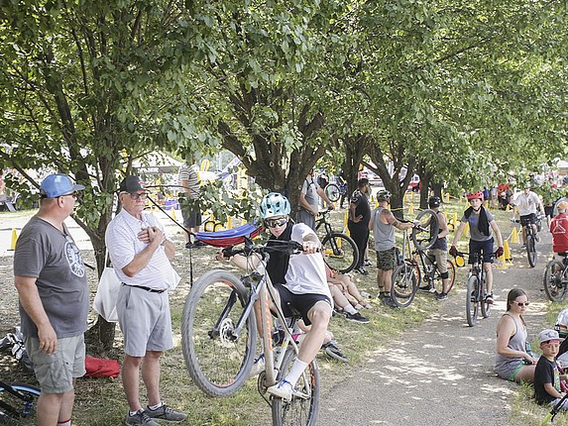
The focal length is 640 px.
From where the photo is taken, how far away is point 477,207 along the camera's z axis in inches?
426

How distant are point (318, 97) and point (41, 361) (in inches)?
230

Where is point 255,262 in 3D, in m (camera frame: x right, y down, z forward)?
(-0.21, 0.36, 4.67)

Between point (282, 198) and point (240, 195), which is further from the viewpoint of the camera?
point (240, 195)

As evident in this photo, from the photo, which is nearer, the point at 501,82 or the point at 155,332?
the point at 155,332

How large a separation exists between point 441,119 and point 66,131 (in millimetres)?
5496

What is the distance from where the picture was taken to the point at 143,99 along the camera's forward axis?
5.26 m

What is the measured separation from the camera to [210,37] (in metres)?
5.34

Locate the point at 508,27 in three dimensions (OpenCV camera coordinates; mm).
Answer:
(3316, -2753, 9712)

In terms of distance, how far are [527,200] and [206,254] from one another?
9.00m

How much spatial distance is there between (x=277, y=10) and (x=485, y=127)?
5.20 m

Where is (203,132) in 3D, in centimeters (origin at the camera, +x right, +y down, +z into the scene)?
(-69, -69, 552)

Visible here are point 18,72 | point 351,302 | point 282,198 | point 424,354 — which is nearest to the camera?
point 282,198

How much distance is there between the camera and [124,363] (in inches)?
201

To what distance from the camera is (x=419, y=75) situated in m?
8.54

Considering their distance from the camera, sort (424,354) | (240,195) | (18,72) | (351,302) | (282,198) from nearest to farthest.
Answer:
(282,198) → (18,72) → (240,195) → (424,354) → (351,302)

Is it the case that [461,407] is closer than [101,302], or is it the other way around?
[101,302]

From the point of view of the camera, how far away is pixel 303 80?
359 inches

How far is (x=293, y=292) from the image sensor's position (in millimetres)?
5121

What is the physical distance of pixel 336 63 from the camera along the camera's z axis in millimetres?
8566

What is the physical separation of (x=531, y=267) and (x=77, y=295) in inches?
562

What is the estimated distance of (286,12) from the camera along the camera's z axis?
6.01 meters

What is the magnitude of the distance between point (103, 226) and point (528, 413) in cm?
471
